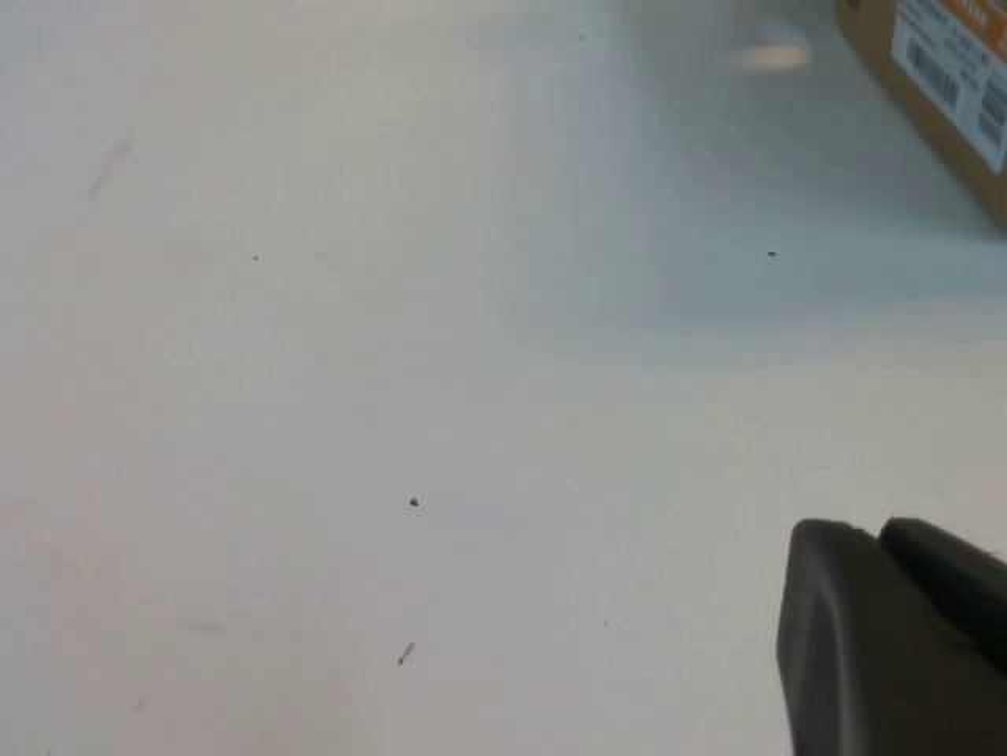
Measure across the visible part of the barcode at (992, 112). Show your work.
Actual span: about 2.4 cm
Edges: (992, 74), (992, 142)
Span in the image = 142 - 74 = 68 px
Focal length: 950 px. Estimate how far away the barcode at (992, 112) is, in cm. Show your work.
Depth = focal length * actual span / span in the image = 950 * 2.4 / 68 = 33.5 cm
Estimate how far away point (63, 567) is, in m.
0.283
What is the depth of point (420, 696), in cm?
24.1
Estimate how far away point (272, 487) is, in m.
0.298
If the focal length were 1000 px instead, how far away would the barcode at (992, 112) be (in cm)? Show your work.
Depth = focal length * actual span / span in the image = 1000 * 2.4 / 68 = 35.3 cm
